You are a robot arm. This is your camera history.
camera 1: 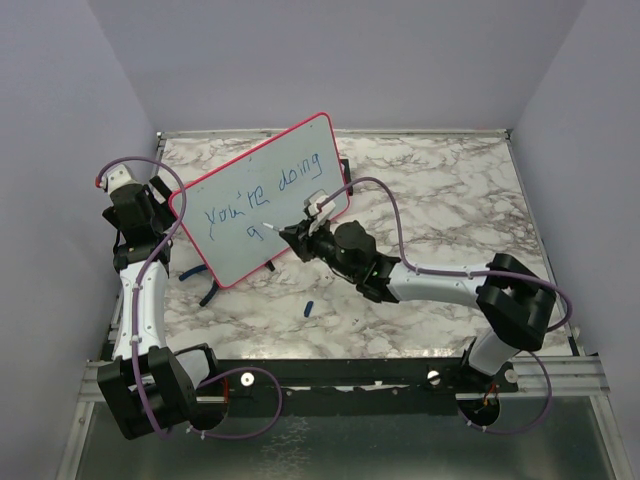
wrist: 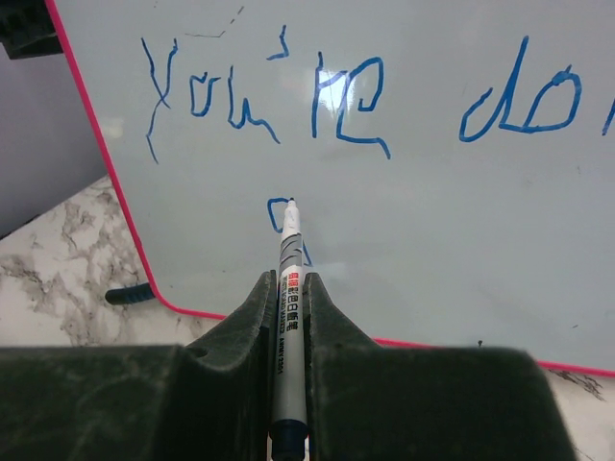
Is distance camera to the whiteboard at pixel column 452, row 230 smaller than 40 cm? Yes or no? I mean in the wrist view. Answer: yes
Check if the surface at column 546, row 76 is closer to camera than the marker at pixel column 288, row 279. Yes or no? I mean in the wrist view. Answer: no
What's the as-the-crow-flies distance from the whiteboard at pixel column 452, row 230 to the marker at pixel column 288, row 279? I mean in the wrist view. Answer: 13.6 cm
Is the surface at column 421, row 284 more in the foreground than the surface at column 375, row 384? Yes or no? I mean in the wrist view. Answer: no
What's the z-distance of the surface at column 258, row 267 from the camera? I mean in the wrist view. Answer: 29.1 cm
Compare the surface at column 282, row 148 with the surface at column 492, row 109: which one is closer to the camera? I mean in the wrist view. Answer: the surface at column 492, row 109
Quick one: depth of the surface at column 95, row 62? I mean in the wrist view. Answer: 23.6 cm
